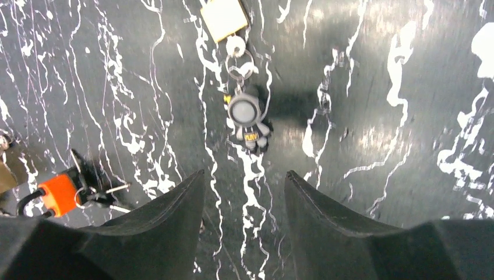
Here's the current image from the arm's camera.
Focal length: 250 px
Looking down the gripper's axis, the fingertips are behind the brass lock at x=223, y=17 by 10.7 centimeters.
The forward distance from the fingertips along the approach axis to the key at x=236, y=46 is 10.2 centimeters.
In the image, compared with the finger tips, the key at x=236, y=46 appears higher.
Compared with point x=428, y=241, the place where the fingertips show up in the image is higher.
